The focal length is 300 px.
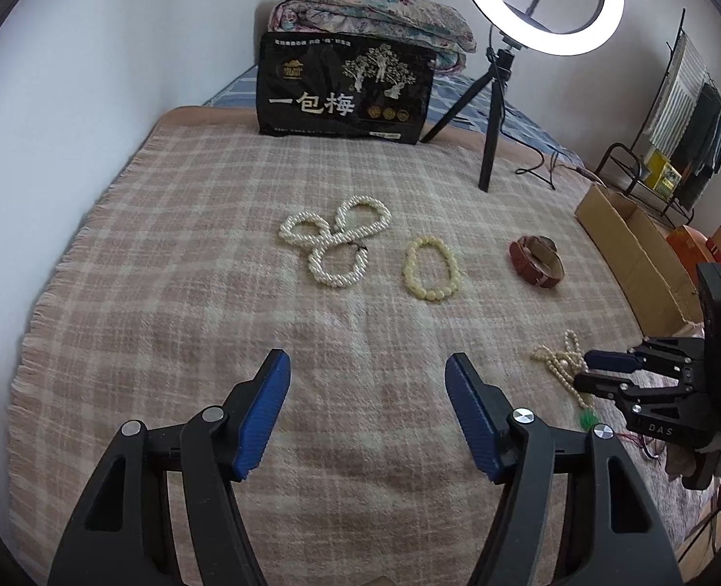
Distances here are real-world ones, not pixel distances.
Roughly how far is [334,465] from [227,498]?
109mm

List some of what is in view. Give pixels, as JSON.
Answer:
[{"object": "pearl bracelets", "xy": [338, 243]}, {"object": "yellow bracelet", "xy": [431, 274]}]

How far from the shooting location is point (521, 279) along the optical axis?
0.832 ft

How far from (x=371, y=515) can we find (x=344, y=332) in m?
0.116

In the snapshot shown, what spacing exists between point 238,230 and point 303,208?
0.064m

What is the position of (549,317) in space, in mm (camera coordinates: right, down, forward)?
(170, 24, 229)

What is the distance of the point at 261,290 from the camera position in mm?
200

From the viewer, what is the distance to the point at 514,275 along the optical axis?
25.6cm

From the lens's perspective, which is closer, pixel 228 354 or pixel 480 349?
pixel 228 354

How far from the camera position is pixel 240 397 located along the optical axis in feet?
0.273

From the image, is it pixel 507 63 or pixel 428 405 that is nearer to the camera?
pixel 428 405

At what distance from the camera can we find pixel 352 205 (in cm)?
27.3

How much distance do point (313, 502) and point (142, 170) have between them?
14.83 inches

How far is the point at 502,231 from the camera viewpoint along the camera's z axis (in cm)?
29.4

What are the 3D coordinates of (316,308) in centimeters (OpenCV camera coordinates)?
(-3.0, 1.0, 19.9)

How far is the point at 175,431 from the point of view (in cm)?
6.8

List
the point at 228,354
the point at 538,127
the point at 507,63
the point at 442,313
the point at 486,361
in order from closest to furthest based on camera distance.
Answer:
1. the point at 228,354
2. the point at 486,361
3. the point at 442,313
4. the point at 507,63
5. the point at 538,127

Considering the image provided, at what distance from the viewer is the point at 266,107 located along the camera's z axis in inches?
12.41
